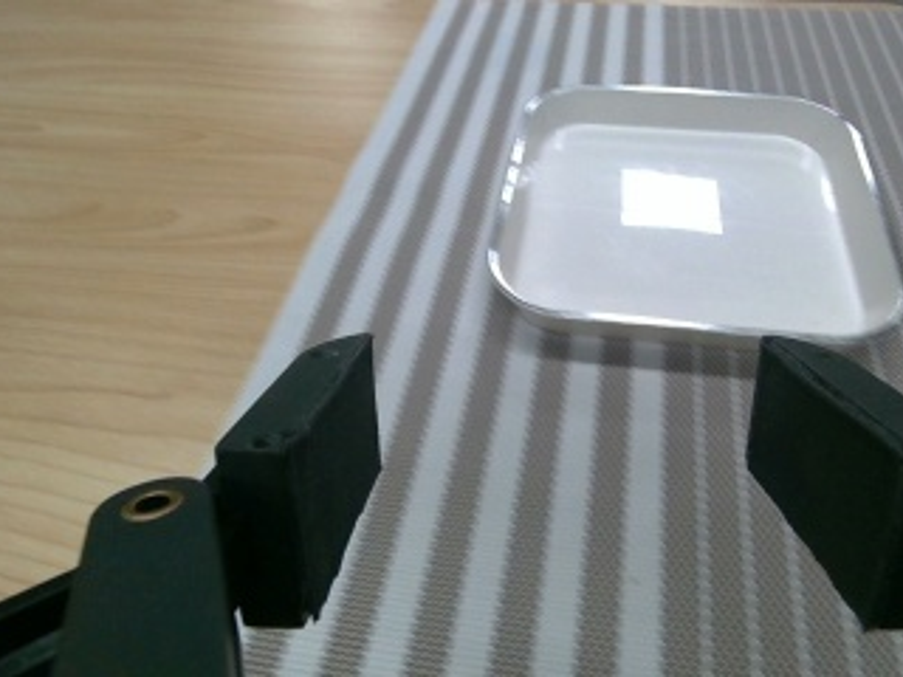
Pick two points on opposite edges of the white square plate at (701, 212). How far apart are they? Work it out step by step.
Real span ≈ 15.6 cm
Edge pixels: (504, 204), (887, 228)
Span in the image = √((887 − 504)² + (228 − 204)²) = 384 px
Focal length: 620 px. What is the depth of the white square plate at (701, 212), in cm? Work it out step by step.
Depth = focal length × real span / span in the image = 620 × 15.6 / 384 = 25.2 cm
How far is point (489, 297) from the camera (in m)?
0.245
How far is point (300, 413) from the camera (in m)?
0.074
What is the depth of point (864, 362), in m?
0.221
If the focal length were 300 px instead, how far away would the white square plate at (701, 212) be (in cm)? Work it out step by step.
Depth = focal length × real span / span in the image = 300 × 15.6 / 384 = 12.2 cm
